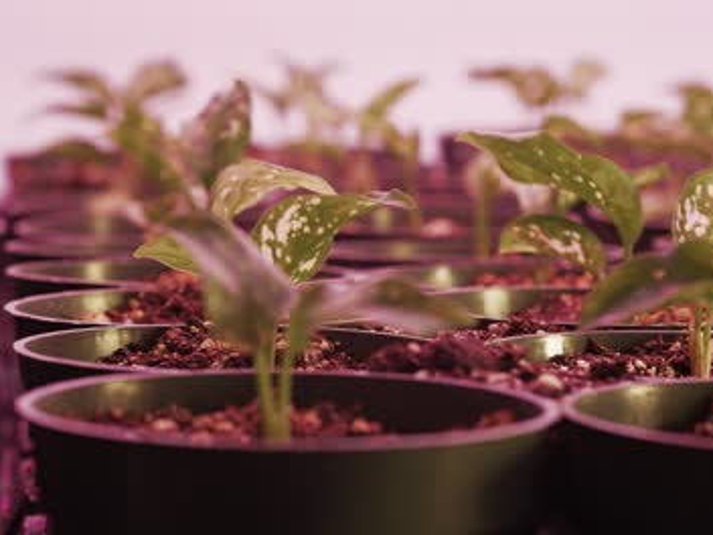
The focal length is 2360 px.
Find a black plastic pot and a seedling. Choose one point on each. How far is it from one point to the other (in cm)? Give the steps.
Black plastic pot: at (110, 339), depth ≈ 65.2 cm
Seedling: at (276, 298), depth ≈ 51.1 cm
Difference in the image plane ≈ 5.5 cm
Depth difference = 65.2 − 51.1 = 14.1 cm
Total distance = √(difference in the image plane² + depth difference²) = √(5.5² + 14.1²) = 15.1 cm
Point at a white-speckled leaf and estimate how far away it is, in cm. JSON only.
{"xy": [570, 177], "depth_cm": 66.1}
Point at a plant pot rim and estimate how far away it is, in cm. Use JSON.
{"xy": [296, 444], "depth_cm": 48.0}
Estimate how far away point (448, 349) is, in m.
0.573
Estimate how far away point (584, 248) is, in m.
0.733
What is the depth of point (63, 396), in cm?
53.4
